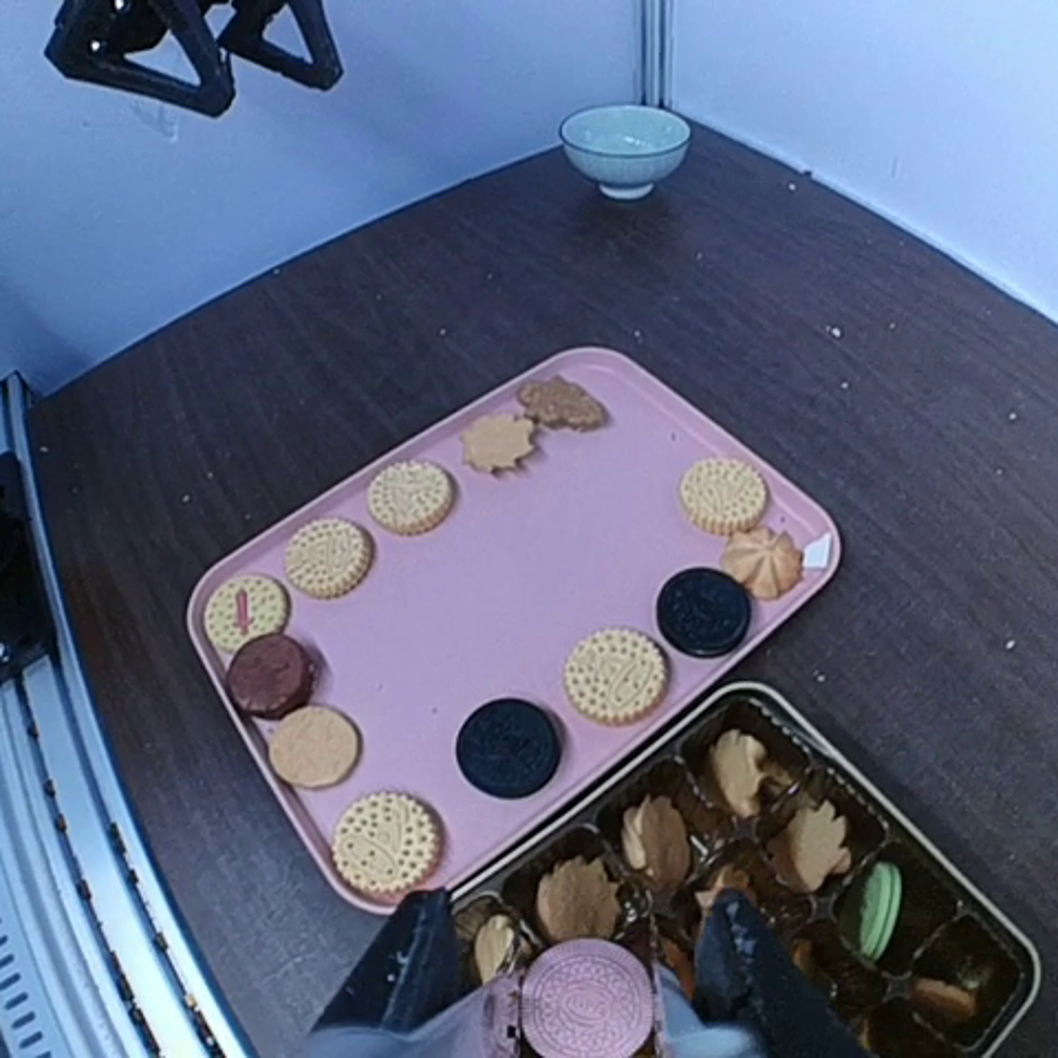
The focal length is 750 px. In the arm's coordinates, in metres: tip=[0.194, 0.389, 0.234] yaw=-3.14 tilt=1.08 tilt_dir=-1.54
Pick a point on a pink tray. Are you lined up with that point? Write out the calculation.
Pink tray: pixel (468, 616)
Spot straight below the gripper: (605, 990)
Gap right in the image ≈ -0.064 m
Gap up in the image ≈ 0.180 m
Image right, in the arm's axes = (cos(yaw), sin(yaw)) = (cos(-3.14), sin(-3.14)) = (-1.000, -0.002)
Image up, in the arm's axes = (-sin(yaw), cos(yaw)) = (0.002, -1.000)
Move = gap right * image right + gap up * image up = -0.064 * (-1.000, -0.002) + 0.180 * (0.002, -1.000) = (0.064, -0.180) m
Target = tip + move = (0.194, 0.389) + (0.064, -0.180) = (0.258, 0.209) m
Distance to move = sqrt(0.064^2 + (-0.180)^2) = 0.191 m
Lined up (within 0.02 m)? 0.191 >= 0.02, so no
